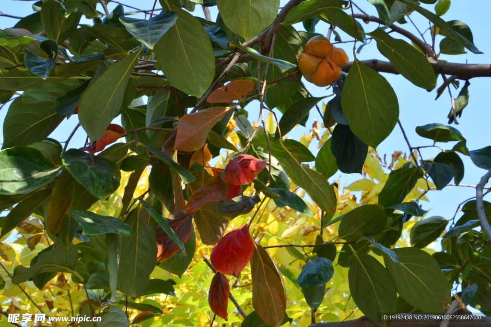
How wide do my fingers need to spread to hold the ripe orange persimmon?
Answer:
About 6.9 cm across.
Not the length, the width: how wide is the red leaf located at <232, 251>?
Answer:
Looks like 4.0 cm.
Estimate the distance between the camera and the ripe orange persimmon.
Answer:
I'd estimate 76.0 cm.
